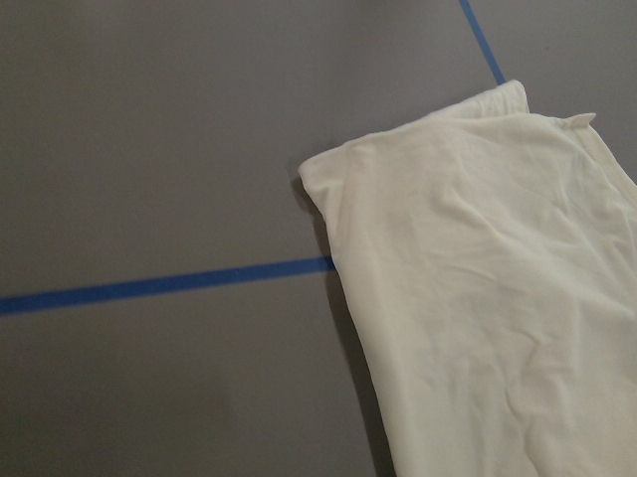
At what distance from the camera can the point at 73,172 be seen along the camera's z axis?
0.936ft

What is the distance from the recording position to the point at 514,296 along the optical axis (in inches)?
12.21

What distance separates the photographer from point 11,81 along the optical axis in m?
0.30

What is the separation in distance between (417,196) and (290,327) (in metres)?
0.13

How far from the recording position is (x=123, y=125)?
12.10 inches

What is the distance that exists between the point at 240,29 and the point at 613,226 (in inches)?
13.22

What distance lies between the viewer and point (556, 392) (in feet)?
0.95

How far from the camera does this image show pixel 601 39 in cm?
47.9

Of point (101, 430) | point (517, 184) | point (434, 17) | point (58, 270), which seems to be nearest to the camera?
point (101, 430)

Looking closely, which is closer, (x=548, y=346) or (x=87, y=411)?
(x=87, y=411)

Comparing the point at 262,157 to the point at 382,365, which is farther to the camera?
the point at 262,157

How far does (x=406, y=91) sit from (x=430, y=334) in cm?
20.4

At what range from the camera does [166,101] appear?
1.059ft

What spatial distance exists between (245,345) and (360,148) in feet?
0.51

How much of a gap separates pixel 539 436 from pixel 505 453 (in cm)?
2.6

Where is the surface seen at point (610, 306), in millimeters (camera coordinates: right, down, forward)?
(209, 47, 331)

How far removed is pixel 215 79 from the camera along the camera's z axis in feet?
1.12

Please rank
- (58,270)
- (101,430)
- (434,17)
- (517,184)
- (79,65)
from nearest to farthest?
(101,430), (58,270), (79,65), (517,184), (434,17)

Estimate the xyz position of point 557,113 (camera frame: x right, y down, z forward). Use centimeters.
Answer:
(21.4, -11.4, 41.4)

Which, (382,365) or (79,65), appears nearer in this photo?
(382,365)

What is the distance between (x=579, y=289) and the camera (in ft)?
1.08

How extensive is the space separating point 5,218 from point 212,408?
0.16 metres

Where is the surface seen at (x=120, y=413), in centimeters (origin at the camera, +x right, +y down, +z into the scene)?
(-10.1, 8.8, 23.6)
